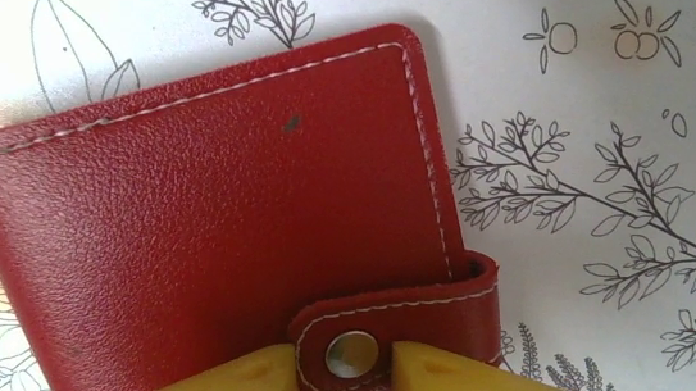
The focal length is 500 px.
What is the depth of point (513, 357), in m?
0.108
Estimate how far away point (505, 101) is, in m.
0.094
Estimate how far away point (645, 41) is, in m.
0.093
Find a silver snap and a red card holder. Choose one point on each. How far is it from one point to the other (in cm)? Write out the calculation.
Silver snap: pixel (351, 355), depth: about 8.6 cm
Red card holder: pixel (177, 227), depth: about 8.5 cm
Difference across the image: about 3.7 cm
Depth difference = 8.6 - 8.5 = 0.1 cm
Total distance = sqrt(difference across the image^2 + depth difference^2) = sqrt(3.7^2 + 0.1^2) = 3.7 cm
